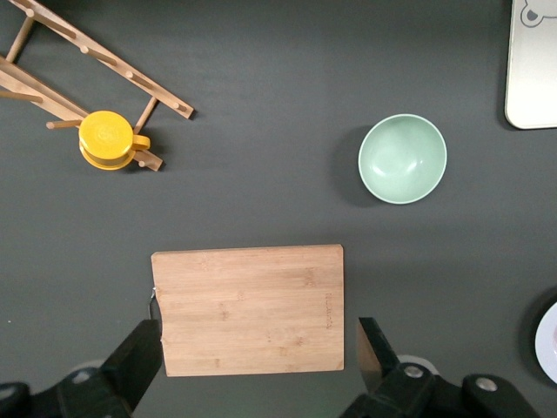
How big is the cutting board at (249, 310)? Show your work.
Real size: about 32.6 cm
Endpoints: (161, 314), (343, 307)
Size in the image = sqrt((343 - 161)^2 + (314 - 307)^2) = 182 px
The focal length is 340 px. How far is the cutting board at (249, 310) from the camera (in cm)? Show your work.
Depth = focal length * real size / size in the image = 340 * 32.6 / 182 = 60.9 cm
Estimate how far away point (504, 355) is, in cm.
63.0
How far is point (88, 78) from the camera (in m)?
0.537
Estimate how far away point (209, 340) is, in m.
0.609
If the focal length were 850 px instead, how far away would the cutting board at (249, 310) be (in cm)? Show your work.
Depth = focal length * real size / size in the image = 850 * 32.6 / 182 = 152.3 cm
